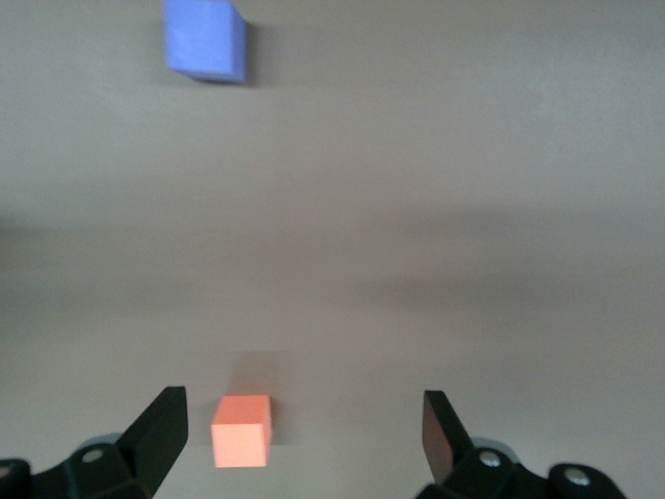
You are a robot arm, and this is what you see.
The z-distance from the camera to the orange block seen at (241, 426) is 18.9 inches.
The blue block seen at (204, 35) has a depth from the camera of 14.2 inches.
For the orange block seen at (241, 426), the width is 3.0 inches.
